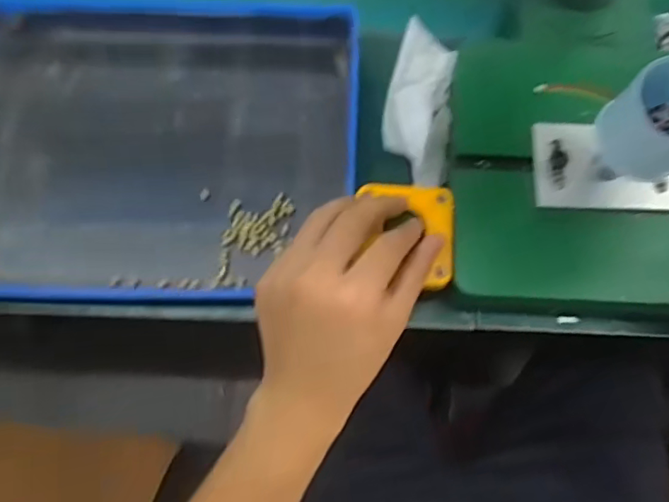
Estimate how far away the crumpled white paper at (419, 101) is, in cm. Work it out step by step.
Endpoints: (429, 30), (412, 182)
Actual span ~ 12.2 cm
Span in the image = sqrt((429 - 412)**2 + (182 - 30)**2) = 153 px
Focal length ~ 540 px
Depth = focal length * actual span / span in the image = 540 * 12.2 / 153 = 43.1 cm
